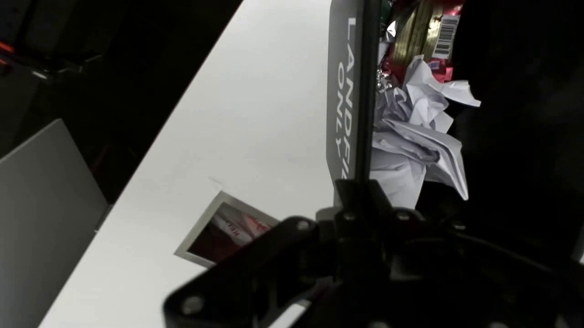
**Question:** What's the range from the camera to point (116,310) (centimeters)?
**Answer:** 66.5 centimeters

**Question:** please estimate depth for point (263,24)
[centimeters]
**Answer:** 49.4 centimeters

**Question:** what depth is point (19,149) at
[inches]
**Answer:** 41.0 inches

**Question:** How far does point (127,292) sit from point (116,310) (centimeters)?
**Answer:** 5.1 centimeters

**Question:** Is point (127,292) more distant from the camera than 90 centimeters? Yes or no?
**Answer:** no

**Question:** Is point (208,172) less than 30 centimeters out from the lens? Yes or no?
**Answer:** no

